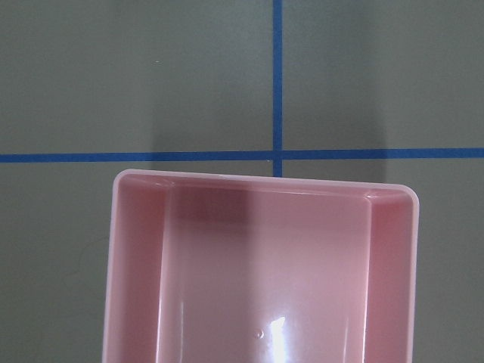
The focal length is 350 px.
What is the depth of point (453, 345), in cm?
35.4
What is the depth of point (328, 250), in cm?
37.0
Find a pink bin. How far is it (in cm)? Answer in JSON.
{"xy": [232, 268], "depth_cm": 38.3}
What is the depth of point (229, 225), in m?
0.385
